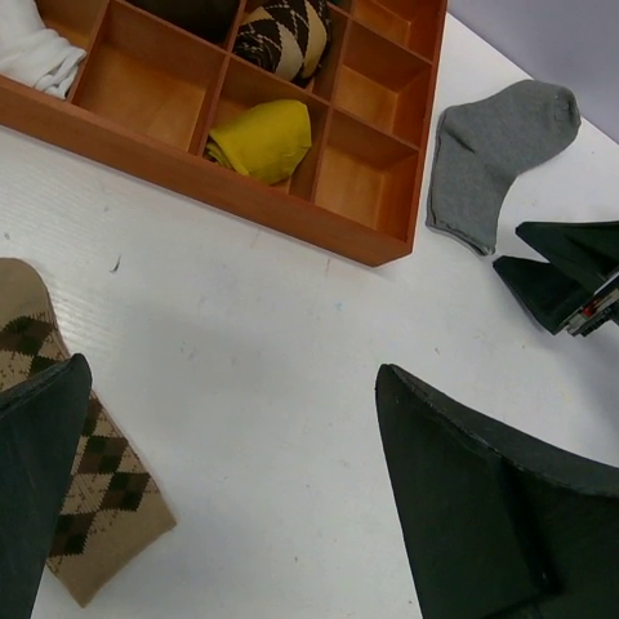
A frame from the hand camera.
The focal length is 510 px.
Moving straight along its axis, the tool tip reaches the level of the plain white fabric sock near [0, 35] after 227 mm.
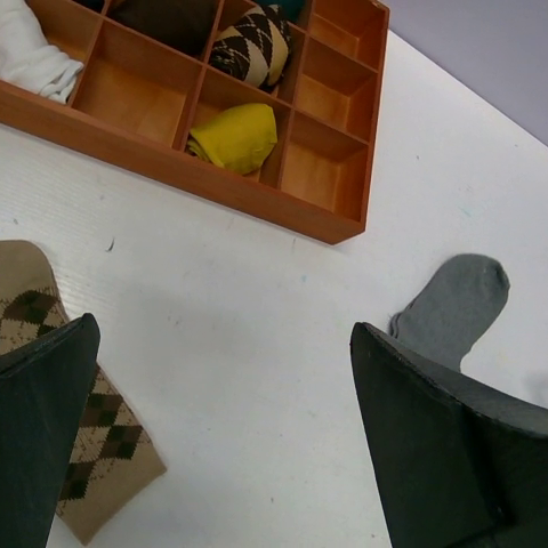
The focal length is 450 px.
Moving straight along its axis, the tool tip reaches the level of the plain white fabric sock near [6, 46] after 232 mm.
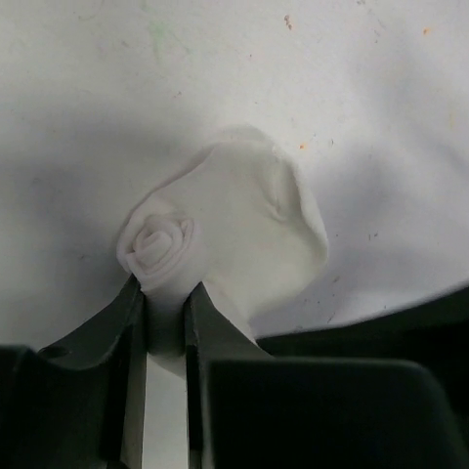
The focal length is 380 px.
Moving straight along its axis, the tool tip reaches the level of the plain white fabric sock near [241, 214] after 29 mm.
